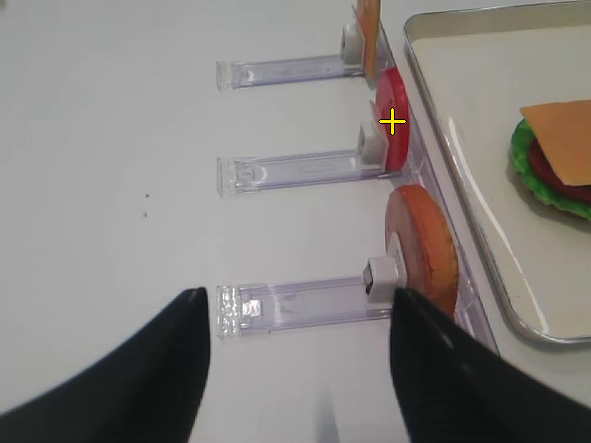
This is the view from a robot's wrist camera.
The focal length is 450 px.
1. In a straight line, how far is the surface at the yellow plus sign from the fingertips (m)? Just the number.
0.258
